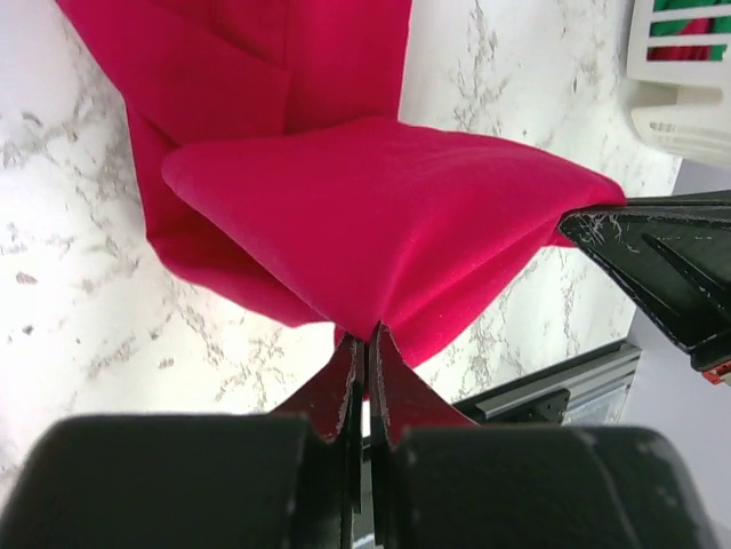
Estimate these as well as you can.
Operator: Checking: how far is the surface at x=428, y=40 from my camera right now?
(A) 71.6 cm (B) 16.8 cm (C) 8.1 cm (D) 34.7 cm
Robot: (D)
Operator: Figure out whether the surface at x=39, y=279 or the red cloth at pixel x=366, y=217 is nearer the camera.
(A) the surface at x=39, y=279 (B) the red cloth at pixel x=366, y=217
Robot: (B)
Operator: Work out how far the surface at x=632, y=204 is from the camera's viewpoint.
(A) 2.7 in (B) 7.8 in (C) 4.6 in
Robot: (B)
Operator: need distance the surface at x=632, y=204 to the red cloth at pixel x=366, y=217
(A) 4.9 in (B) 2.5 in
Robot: (A)
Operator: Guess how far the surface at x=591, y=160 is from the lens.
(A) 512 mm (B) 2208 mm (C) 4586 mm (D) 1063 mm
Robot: (A)
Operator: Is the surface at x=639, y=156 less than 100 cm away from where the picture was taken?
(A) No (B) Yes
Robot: (B)
